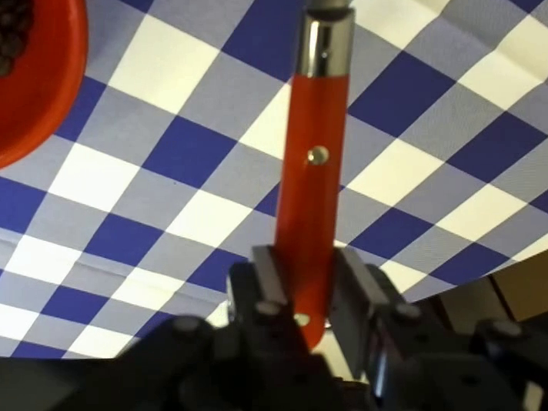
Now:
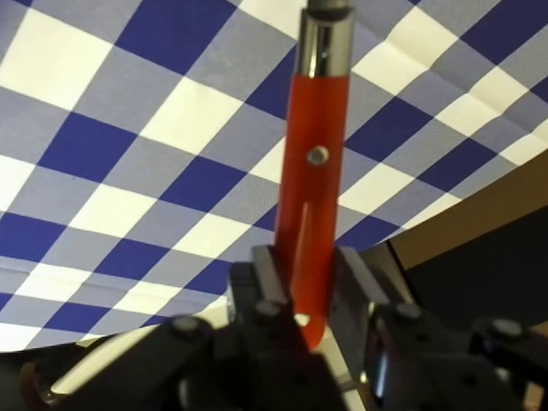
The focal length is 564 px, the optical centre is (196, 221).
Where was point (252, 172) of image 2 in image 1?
[350, 186]
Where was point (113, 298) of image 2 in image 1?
[203, 310]
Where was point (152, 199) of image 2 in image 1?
[248, 209]
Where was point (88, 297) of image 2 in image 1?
[179, 307]
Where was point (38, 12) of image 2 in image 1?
[154, 18]
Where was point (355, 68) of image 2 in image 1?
[461, 79]
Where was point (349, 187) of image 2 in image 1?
[453, 209]
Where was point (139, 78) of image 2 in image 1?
[242, 84]
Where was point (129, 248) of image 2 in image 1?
[222, 259]
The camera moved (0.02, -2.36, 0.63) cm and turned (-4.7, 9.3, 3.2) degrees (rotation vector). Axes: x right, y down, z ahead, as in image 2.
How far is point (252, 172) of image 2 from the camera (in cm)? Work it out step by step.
Same point in image 1: (350, 186)
Lens distortion: small
Corrected for the turn = (350, 186) rotated by (4.7, -9.3, -3.2) degrees = (253, 135)
Parallax in y = 135 - 172 = -37 px
Pixels from centre = 135 - 221 = -86 px
Depth = (focal length × move down - pixels from centre × move ahead) / parallax = (564 × (-2.36) - (-86) × 0.63) / (-37) = (-1331.04 - (-54.18)) / (-37) = -1276.86 / (-37) = 34.5 cm
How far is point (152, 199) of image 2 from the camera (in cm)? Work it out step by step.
Same point in image 1: (248, 209)
Lens distortion: small
Corrected for the turn = (248, 209) rotated by (4.7, -9.3, -3.2) degrees = (154, 162)
Parallax in y = 162 - 199 = -37 px
Pixels from centre = 162 - 221 = -59 px
Depth = (focal length × move down - pixels from centre × move ahead) / parallax = (564 × (-2.36) - (-59) × 0.63) / (-37) = (-1331.04 - (-37.17)) / (-37) = -1293.87 / (-37) = 35.0 cm
